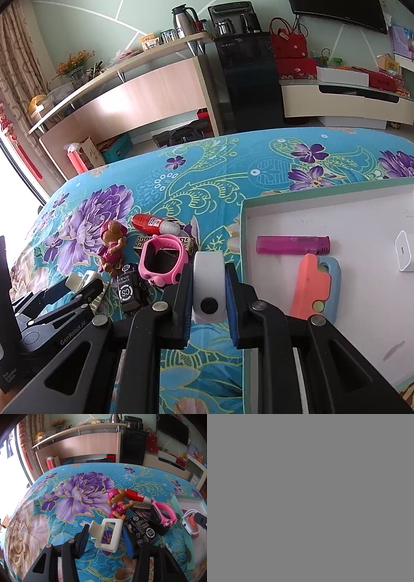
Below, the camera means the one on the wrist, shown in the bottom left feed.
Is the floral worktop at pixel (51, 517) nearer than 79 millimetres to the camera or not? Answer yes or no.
no
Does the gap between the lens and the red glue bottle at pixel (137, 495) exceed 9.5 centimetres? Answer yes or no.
yes
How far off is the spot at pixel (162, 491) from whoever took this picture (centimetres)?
22.5
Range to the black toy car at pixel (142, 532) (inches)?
4.8
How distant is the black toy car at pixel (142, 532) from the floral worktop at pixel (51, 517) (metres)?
0.205
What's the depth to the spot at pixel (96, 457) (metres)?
1.355
